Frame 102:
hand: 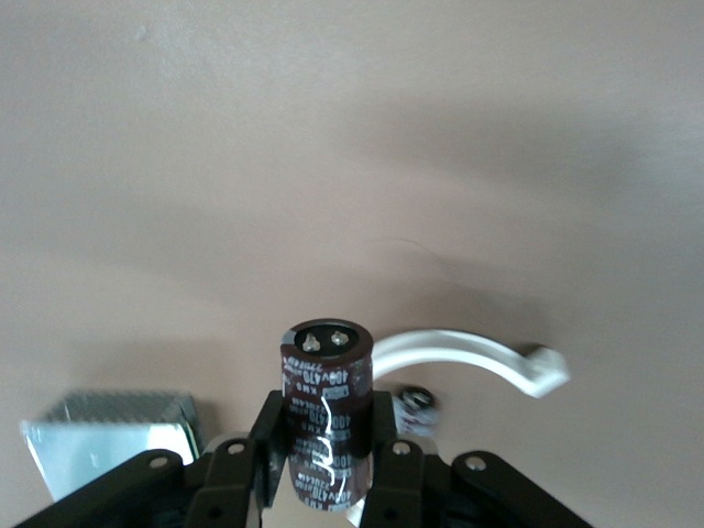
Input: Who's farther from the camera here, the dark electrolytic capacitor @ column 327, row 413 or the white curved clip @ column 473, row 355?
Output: The white curved clip, by depth.
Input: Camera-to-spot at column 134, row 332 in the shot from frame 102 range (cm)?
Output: I'd estimate 31.3 centimetres.
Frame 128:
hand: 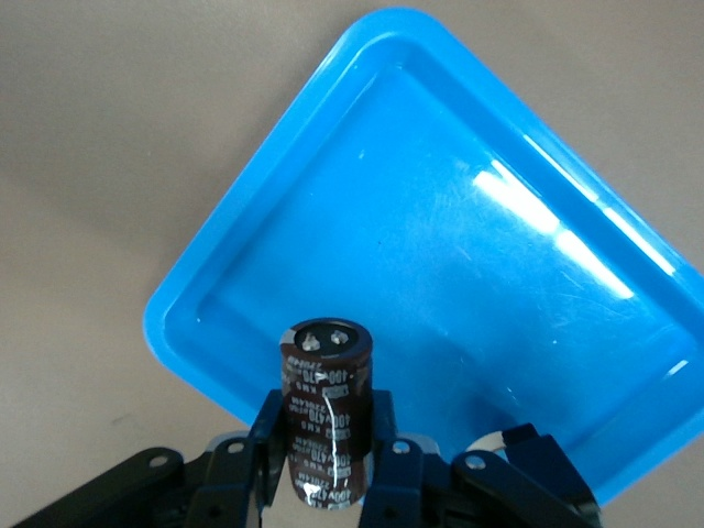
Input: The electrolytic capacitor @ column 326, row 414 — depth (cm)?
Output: That's 13.3 centimetres.
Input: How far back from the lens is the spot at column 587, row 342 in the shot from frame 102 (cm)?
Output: Roughly 27.5 centimetres.
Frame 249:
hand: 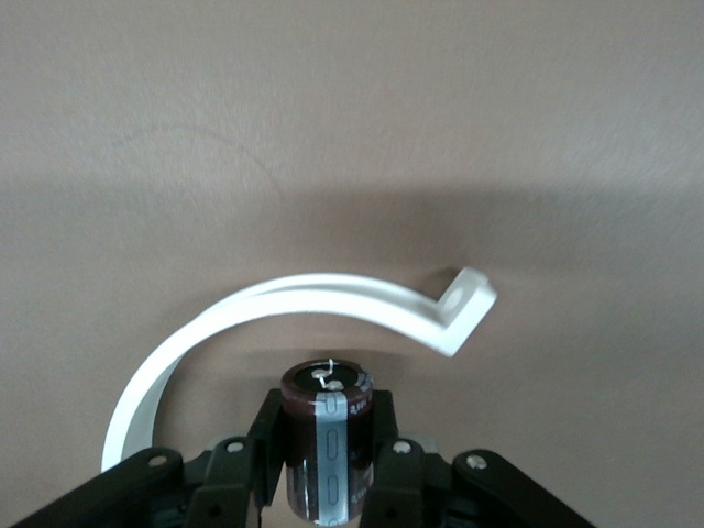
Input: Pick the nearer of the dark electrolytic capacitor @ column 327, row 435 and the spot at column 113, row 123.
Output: The dark electrolytic capacitor @ column 327, row 435 is closer.
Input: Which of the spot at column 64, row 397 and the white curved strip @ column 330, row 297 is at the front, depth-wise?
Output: I'd say the white curved strip @ column 330, row 297.
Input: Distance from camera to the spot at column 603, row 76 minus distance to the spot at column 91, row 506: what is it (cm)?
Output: That's about 5.6 centimetres.
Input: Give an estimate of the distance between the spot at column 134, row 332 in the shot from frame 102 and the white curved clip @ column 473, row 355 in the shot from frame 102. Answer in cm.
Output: Best guess: 24.1 centimetres.
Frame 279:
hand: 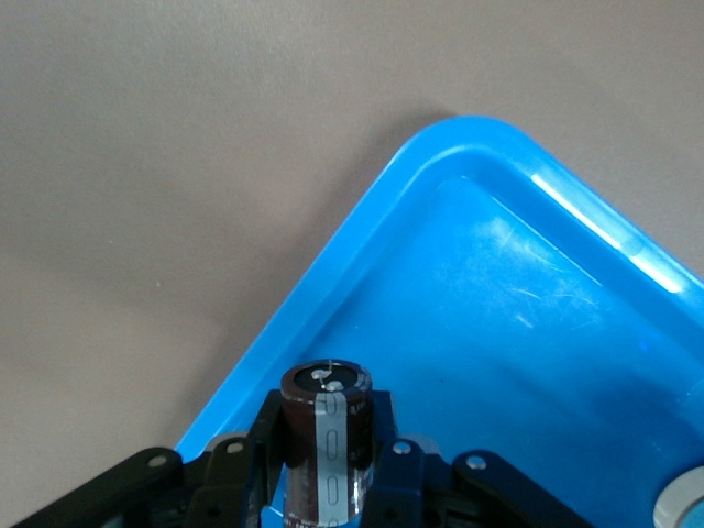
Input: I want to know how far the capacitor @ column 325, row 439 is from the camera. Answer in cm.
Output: Approximately 13.0 centimetres.
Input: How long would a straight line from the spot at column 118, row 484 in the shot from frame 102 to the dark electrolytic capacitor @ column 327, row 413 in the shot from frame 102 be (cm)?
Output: roughly 5.8 centimetres
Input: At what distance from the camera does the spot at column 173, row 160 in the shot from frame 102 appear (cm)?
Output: Depth: 26.3 centimetres.
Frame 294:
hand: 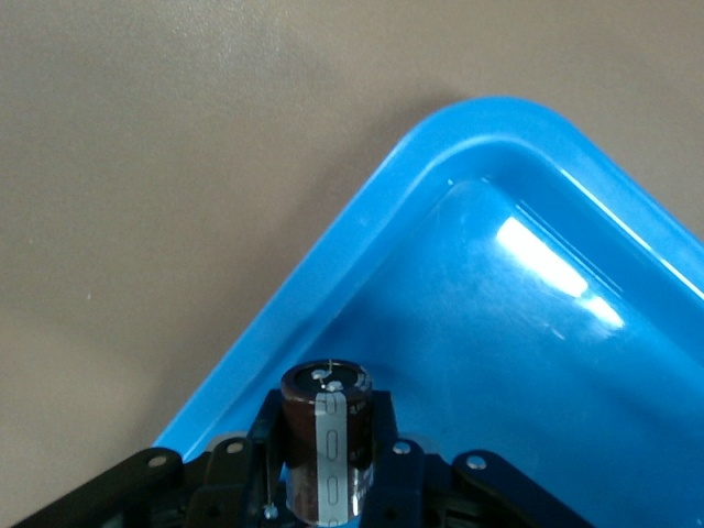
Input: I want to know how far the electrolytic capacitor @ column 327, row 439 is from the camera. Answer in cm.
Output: About 12.7 centimetres.
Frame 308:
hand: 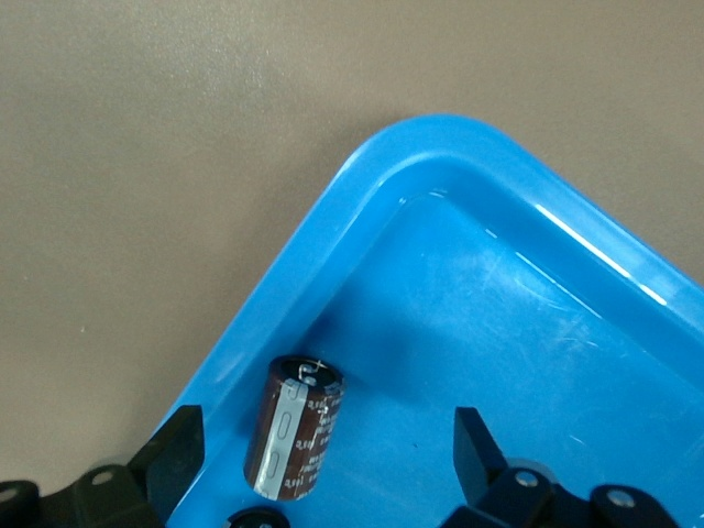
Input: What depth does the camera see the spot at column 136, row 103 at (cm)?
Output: It's 16.5 centimetres away.
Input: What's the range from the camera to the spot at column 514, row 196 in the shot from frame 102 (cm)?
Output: 24.8 centimetres, roughly.
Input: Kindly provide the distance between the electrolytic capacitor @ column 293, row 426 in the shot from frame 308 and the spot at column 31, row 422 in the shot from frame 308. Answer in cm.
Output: 13.5 centimetres
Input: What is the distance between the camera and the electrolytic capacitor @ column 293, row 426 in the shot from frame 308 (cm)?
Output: Estimated at 14.5 centimetres.
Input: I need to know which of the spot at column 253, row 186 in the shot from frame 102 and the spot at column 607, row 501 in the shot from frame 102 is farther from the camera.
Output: The spot at column 607, row 501 in the shot from frame 102 is more distant.
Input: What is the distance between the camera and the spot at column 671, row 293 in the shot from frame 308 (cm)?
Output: Around 13.2 centimetres.
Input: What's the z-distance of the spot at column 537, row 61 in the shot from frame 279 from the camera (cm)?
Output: Roughly 18.5 centimetres from the viewpoint.
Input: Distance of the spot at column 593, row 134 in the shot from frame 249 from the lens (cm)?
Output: 15.2 centimetres from the camera.
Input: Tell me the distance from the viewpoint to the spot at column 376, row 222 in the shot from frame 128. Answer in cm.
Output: 27.3 centimetres or so.
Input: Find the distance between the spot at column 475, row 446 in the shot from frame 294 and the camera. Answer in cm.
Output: 17.8 centimetres from the camera.
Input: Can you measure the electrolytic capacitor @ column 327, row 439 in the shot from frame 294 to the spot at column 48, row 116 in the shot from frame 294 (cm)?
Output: Approximately 16.1 centimetres.
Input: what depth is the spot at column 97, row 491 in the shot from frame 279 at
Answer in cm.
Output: The camera is 9.8 centimetres from the spot at column 97, row 491 in the shot from frame 279.
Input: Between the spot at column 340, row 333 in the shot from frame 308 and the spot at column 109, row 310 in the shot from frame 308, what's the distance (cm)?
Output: It comes to 9.9 centimetres.
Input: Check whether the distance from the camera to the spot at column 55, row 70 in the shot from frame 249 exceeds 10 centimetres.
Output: yes
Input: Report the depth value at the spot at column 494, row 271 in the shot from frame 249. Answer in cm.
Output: 16.2 centimetres, roughly.
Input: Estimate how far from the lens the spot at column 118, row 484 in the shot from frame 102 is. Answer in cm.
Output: Roughly 10.0 centimetres from the viewpoint.
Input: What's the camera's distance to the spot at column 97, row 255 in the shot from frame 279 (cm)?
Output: About 22.2 centimetres from the camera.
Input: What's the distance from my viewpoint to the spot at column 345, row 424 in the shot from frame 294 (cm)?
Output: Its depth is about 12.7 centimetres.
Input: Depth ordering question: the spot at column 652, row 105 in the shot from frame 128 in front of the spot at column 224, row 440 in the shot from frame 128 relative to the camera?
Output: no
